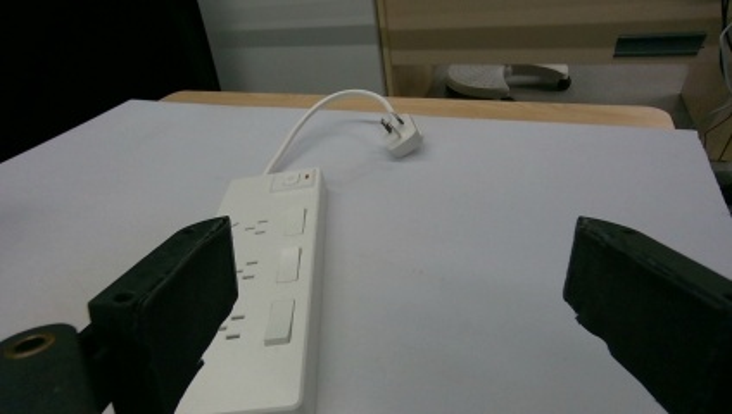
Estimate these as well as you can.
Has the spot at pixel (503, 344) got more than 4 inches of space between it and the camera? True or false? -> true
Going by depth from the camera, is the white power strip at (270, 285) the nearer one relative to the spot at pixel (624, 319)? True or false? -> false
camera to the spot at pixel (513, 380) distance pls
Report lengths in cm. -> 19.0 centimeters
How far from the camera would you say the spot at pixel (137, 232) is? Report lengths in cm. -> 34.1 centimeters
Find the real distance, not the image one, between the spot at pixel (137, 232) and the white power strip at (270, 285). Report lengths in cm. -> 18.7 centimeters
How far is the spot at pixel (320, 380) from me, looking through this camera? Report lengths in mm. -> 205 millimeters
